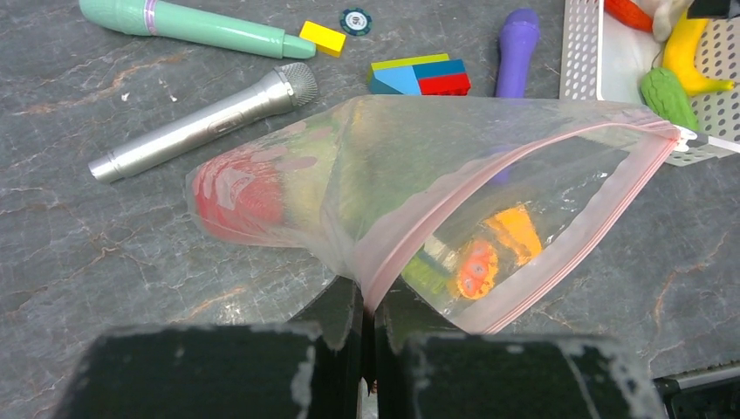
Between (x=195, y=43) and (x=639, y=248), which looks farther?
(x=639, y=248)

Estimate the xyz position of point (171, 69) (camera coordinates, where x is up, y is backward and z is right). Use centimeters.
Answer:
(15.5, -41.1, -22.4)

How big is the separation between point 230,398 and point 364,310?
65 millimetres

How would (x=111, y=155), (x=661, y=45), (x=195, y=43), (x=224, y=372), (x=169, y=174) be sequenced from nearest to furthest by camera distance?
(x=224, y=372), (x=111, y=155), (x=169, y=174), (x=195, y=43), (x=661, y=45)

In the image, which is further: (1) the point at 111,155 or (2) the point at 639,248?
(2) the point at 639,248

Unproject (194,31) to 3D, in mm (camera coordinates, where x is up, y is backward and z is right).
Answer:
(190, -398, -193)

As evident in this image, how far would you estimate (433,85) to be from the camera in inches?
16.88

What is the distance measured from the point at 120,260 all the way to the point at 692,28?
0.761m

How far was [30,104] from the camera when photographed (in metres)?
0.375

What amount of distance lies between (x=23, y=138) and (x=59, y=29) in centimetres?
12.7

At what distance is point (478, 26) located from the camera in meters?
0.503

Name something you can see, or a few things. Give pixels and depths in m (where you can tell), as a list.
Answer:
- silver microphone (205, 121): 0.374 m
- clear zip-top bag (393, 166)
- red tomato (240, 197)

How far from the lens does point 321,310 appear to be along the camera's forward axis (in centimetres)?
8.8

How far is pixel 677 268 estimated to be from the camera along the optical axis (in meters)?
0.473

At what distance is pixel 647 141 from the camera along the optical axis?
17.0 centimetres

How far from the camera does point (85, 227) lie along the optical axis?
35.9 centimetres

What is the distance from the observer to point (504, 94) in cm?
44.9

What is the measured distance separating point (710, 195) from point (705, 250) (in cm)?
8.1
